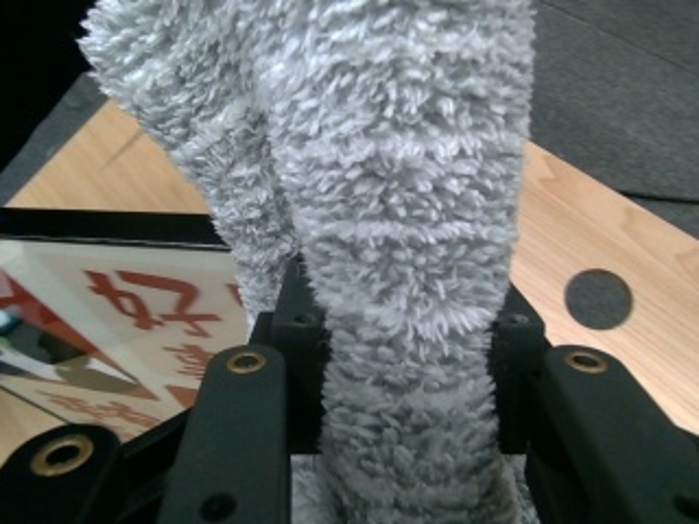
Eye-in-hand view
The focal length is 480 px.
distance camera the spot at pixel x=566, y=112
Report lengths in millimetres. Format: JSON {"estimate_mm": 1150}
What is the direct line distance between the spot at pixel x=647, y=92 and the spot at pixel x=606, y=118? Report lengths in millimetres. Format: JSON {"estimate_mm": 115}
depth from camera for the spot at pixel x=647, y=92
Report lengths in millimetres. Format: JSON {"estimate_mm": 1119}
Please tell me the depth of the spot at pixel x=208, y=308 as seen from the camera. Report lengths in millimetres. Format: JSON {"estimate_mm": 169}
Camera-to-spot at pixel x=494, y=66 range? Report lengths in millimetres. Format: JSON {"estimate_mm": 67}
